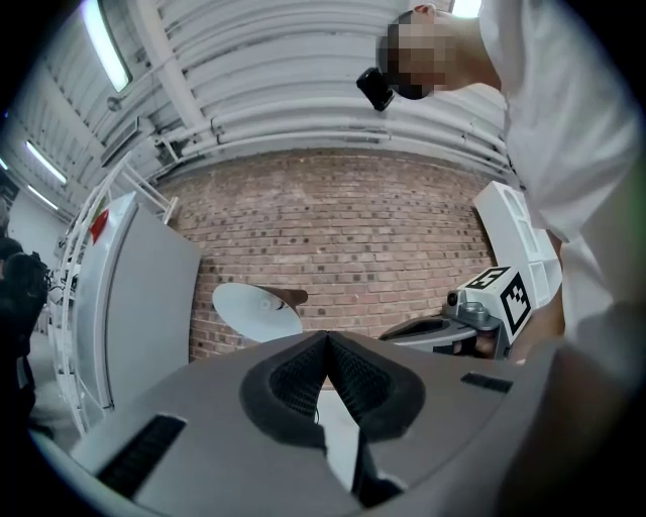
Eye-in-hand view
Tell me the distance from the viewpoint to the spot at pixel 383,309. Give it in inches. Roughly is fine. 30 inches.
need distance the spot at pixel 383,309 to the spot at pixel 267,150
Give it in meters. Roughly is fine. 1.68 meters.
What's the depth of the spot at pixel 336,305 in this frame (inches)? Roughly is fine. 31 inches.
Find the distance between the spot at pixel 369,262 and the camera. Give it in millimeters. 856 millimeters.
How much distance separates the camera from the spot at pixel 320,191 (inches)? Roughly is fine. 42 inches.
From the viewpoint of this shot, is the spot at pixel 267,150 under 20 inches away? No.
